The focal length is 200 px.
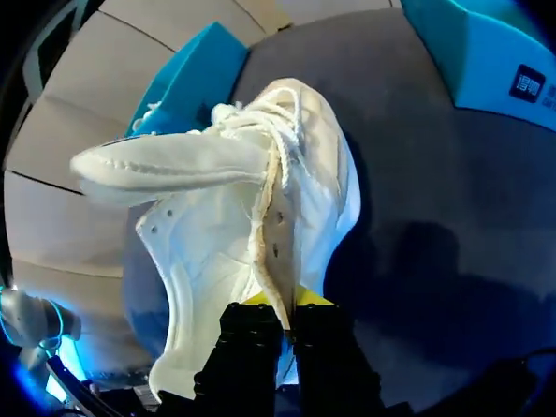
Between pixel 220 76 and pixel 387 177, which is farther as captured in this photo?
pixel 220 76

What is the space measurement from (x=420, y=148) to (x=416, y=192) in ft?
0.171

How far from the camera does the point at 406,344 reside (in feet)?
0.436

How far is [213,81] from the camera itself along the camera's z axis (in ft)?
1.106

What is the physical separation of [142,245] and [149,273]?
10.1cm

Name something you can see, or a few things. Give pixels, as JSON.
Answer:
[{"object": "shoe", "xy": [246, 215]}]

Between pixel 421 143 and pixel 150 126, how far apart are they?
0.446 m

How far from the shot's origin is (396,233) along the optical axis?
17.0 centimetres

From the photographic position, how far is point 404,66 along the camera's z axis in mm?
185

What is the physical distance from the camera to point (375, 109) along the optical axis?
0.203 meters

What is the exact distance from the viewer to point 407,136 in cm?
17.7

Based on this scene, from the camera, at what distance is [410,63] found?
7.08 inches

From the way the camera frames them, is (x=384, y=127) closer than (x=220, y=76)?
Yes

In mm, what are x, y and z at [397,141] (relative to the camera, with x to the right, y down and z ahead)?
(133, -77, 184)

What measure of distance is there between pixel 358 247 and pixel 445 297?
0.111 metres

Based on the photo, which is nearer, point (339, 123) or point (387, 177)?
point (387, 177)

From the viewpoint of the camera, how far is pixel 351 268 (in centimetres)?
18.8

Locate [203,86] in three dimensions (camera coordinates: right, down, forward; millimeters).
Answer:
(-151, -242, 319)
